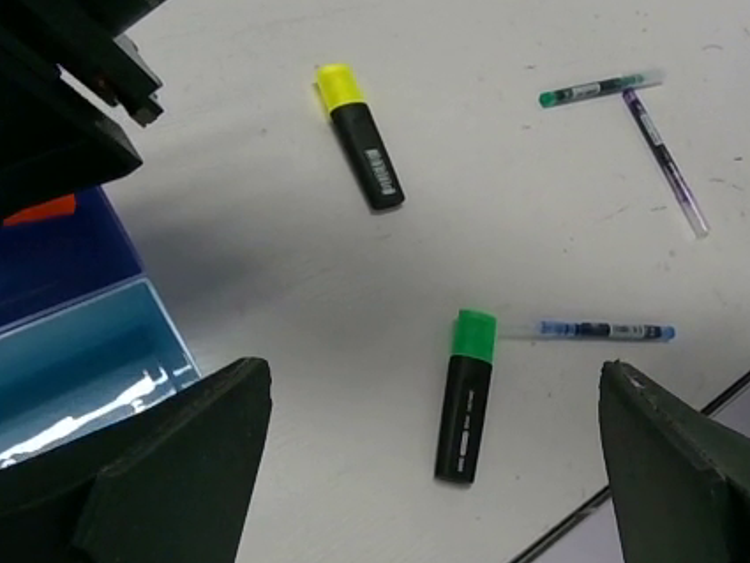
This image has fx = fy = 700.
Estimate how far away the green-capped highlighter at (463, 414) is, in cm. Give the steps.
Actual span ≈ 10.5 cm
Edges: (454, 480), (478, 311)
Apparent span = √((478 - 454)² + (480 - 311)²) = 171 px
Distance = focal length · actual span / apparent span = 700 · 10.5 / 171 = 43.0 cm
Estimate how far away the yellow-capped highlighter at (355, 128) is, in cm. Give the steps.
Actual span ≈ 10.7 cm
Edges: (328, 66), (391, 208)
Apparent span = √((391 - 328)² + (208 - 66)²) = 155 px
Distance = focal length · actual span / apparent span = 700 · 10.7 / 155 = 48.3 cm
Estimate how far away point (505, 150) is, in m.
0.517
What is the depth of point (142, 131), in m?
0.411
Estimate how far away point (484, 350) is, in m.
0.428
